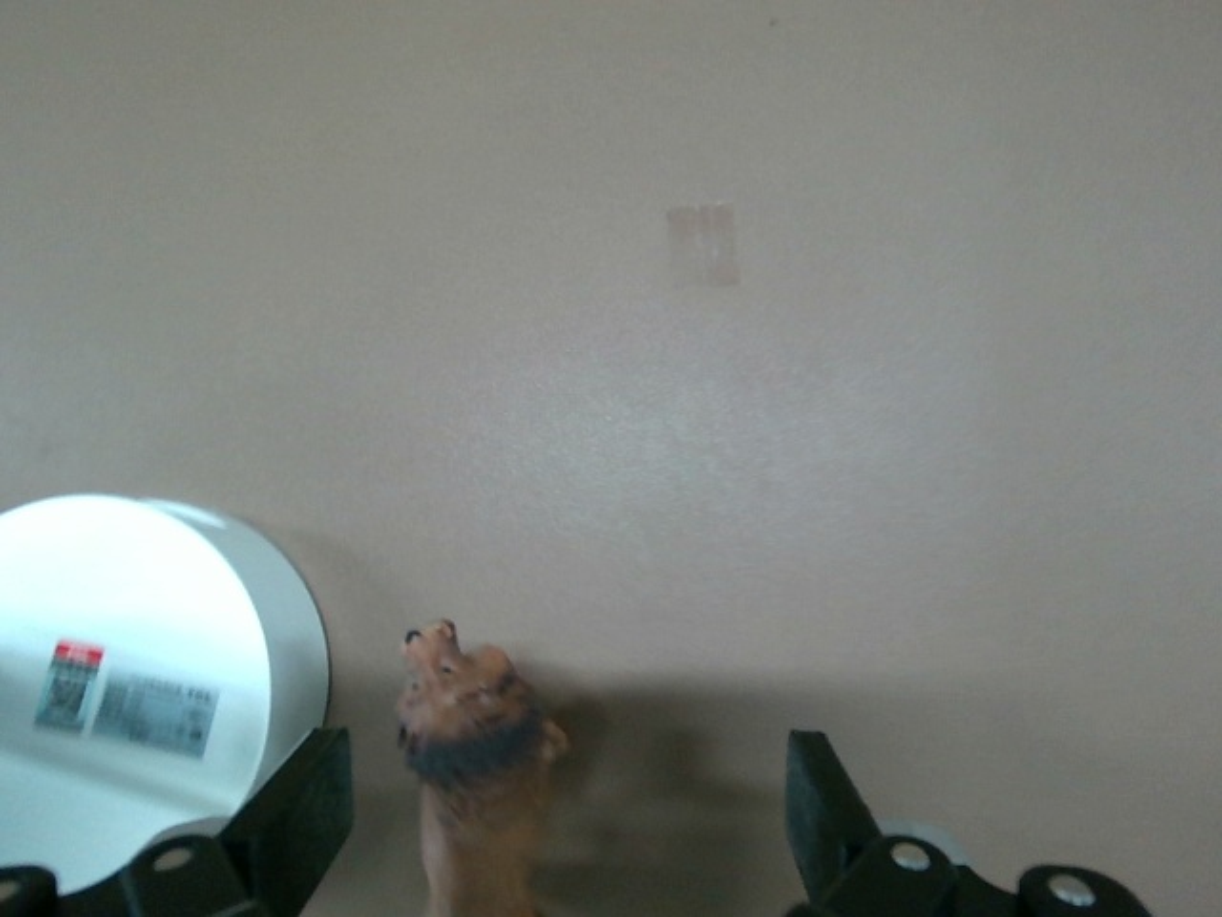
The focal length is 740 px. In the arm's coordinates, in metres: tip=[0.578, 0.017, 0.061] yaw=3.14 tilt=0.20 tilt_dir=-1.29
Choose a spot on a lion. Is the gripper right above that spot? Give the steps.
Lion: pixel (470, 767)
Spot straight below the gripper: (597, 687)
Offset right in the picture: about -0.025 m
Offset up in the picture: about -0.007 m
Picture right, in the arm's axes = (cos(yaw), sin(yaw)) = (cos(3.14), sin(3.14)) = (-1.000, 0.002)
Picture up, in the arm's axes = (-sin(yaw), cos(yaw)) = (-0.002, -1.000)
Move = offset right * picture right + offset up * picture up = -0.025 * (-1.000, 0.002) + (-0.007) * (-0.002, -1.000) = (0.025, 0.007) m
New position = tip + move = (0.578, 0.017) + (0.025, 0.007) = (0.603, 0.024) m
Distance to move = sqrt(0.025^2 + 0.007^2) = 0.026 m
Lined up (within 0.02 m)? 0.026 >= 0.02, so no
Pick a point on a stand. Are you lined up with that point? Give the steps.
Stand: pixel (136, 707)
Spot straight below the gripper: (597, 687)
Offset right in the picture: about -0.132 m
Offset up in the picture: about 0.001 m
Picture right, in the arm's axes = (cos(yaw), sin(yaw)) = (cos(3.14), sin(3.14)) = (-1.000, 0.002)
Picture up, in the arm's axes = (-sin(yaw), cos(yaw)) = (-0.002, -1.000)
Move = offset right * picture right + offset up * picture up = -0.132 * (-1.000, 0.002) + 0.001 * (-0.002, -1.000) = (0.132, -0.001) m
New position = tip + move = (0.578, 0.017) + (0.132, -0.001) = (0.710, 0.016) m
Distance to move = sqrt(0.132^2 + (-0.001)^2) = 0.132 m
Lined up (within 0.02 m)? 0.132 >= 0.02, so no
